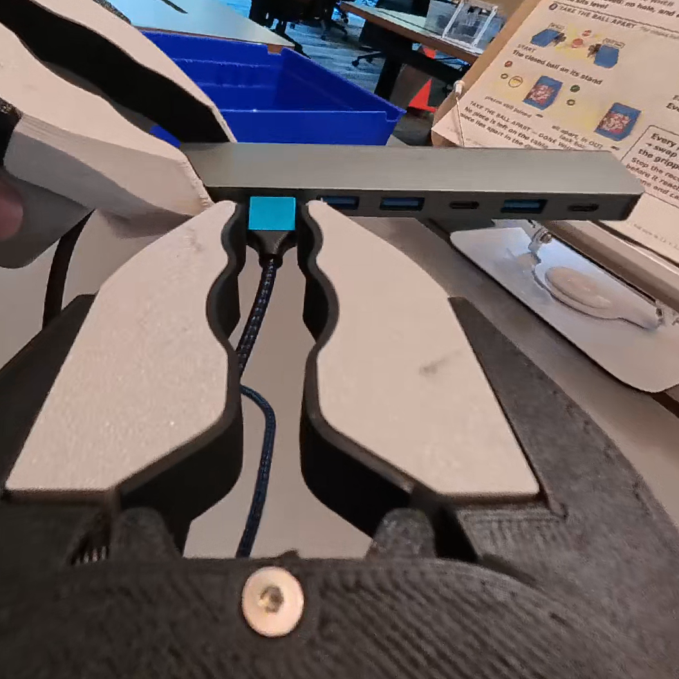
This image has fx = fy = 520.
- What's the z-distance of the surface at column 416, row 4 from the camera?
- The depth is 394.9 cm.
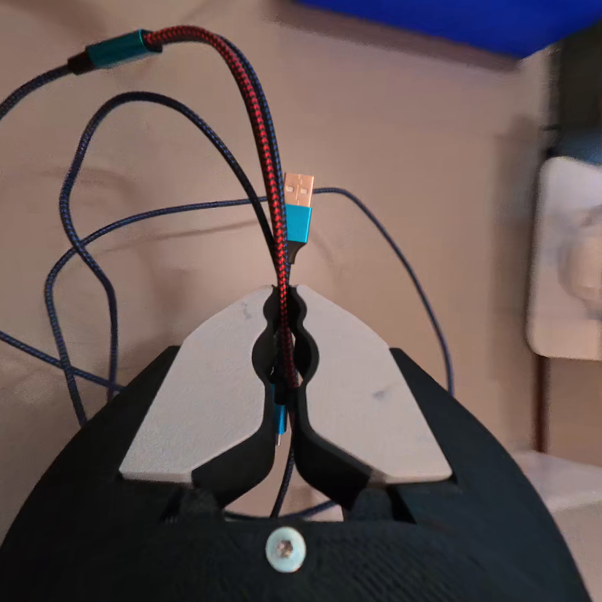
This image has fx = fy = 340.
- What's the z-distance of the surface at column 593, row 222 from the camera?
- The depth is 42.2 cm.
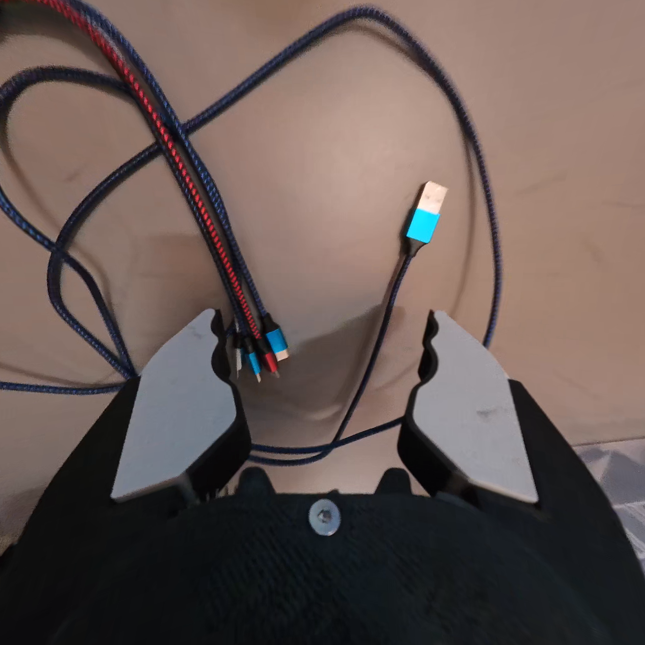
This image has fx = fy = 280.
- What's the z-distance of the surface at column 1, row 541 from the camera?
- The depth is 22.5 cm.
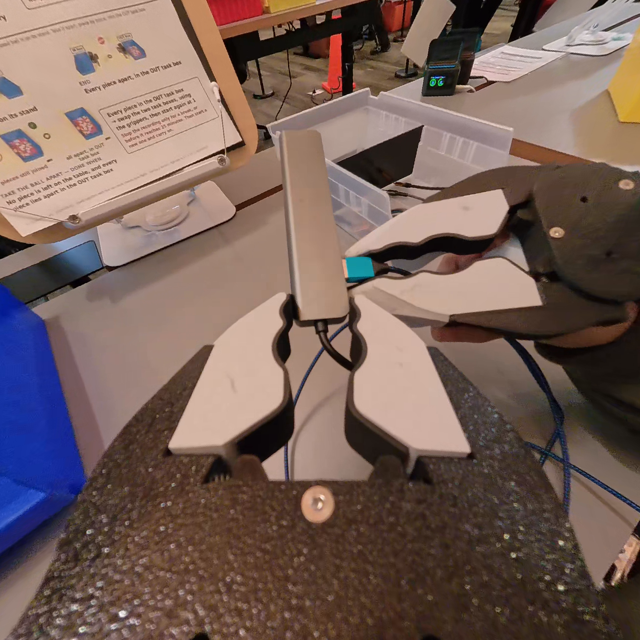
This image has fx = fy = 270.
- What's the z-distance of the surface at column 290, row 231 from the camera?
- The depth is 14.9 cm.
